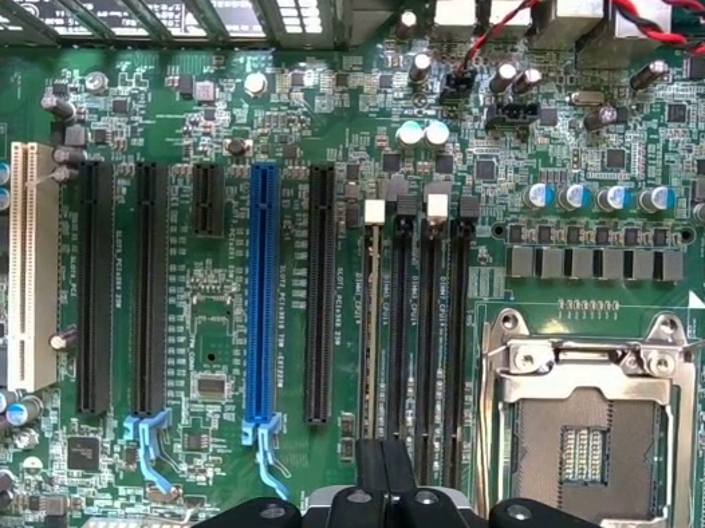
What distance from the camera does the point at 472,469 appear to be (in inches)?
7.50

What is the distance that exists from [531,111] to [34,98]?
0.179 meters

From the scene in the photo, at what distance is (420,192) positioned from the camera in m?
0.190

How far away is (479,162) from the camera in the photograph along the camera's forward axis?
18.9 centimetres

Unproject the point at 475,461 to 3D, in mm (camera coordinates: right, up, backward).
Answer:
(44, -71, -191)

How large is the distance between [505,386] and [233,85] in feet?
0.477

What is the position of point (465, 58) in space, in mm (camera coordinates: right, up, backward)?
(35, 63, -162)

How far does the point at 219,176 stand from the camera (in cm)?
18.6

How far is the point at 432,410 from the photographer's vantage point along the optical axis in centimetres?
19.0

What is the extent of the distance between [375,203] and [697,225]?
0.117 meters

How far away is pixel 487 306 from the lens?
7.50 inches

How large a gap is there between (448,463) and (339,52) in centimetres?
15.2

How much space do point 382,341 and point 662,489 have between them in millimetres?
113

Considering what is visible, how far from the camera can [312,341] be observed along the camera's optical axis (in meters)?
0.187

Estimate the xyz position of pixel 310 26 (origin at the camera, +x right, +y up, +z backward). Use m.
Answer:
(-0.014, 0.077, -0.170)

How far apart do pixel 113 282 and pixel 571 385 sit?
0.168 meters

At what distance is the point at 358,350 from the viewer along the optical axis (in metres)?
0.191

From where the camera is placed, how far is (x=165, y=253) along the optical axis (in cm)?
19.0
